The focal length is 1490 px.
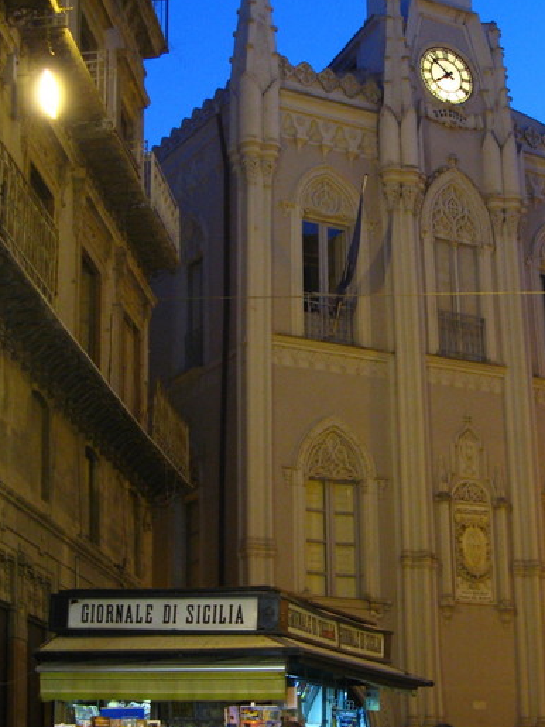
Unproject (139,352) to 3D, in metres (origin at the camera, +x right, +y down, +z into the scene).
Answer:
(-2.46, -0.20, 27.79)

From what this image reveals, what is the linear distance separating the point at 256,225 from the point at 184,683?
17768 mm

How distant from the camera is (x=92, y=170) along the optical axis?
23.4 metres

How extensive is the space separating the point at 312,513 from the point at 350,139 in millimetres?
8389

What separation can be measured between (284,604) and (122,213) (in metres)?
11.3

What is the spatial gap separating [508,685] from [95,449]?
11.7 m

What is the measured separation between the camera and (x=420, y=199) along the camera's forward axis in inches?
1289

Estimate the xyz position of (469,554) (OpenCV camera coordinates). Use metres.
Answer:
(4.12, 3.99, 30.86)

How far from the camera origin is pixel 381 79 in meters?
33.8

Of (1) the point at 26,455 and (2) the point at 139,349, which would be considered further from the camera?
(2) the point at 139,349

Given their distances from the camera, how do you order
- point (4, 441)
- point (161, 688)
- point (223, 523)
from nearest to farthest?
point (161, 688), point (4, 441), point (223, 523)

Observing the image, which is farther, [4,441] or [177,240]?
[177,240]

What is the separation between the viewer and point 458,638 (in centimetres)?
3019

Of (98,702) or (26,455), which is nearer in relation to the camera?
(98,702)

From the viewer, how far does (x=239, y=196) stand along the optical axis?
3156cm

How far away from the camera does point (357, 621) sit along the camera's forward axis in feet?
60.8

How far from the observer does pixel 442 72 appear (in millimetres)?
34482

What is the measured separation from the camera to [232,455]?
30.2 meters

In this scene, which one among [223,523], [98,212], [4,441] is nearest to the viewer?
[4,441]

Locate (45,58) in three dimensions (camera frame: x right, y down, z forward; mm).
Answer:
(-3004, -4048, 20319)

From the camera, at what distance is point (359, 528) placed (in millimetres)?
30584

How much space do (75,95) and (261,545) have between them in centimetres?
1100

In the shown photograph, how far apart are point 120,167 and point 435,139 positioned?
39.7 feet
